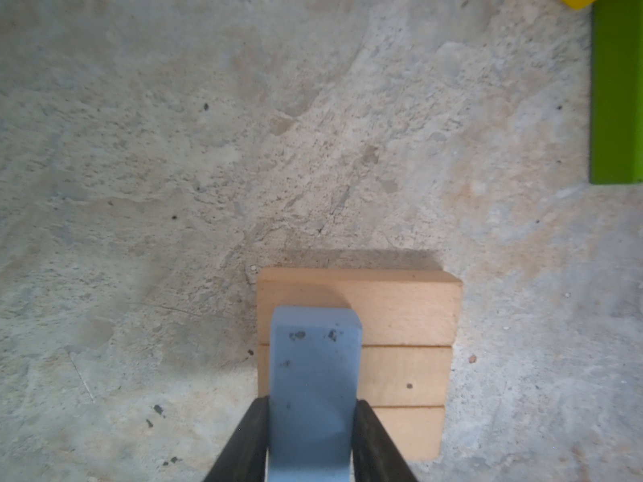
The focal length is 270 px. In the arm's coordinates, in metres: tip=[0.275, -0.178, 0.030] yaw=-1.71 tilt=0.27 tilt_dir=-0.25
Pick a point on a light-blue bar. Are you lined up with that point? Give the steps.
Light-blue bar: pixel (314, 376)
Spot straight below the gripper: (305, 413)
Error right in the picture ≈ 0.003 m
Error up in the picture ≈ 0.017 m
Picture right, in the arm's axes = (cos(yaw), sin(yaw)) = (cos(-1.71), sin(-1.71)) = (-0.139, -0.990)
Picture up, in the arm's axes = (-sin(yaw), cos(yaw)) = (0.990, -0.139)
Move = error right × picture right + error up × picture up = 0.003 × (-0.139, -0.990) + 0.017 × (0.990, -0.139) = (0.016, -0.005) m
New position = tip + move = (0.275, -0.178) + (0.016, -0.005) = (0.291, -0.183) m
Length of the move = √(0.016² + (-0.005)²) = 0.017 m
Lined up (within 0.02 m)? 0.017 < 0.02, so yes
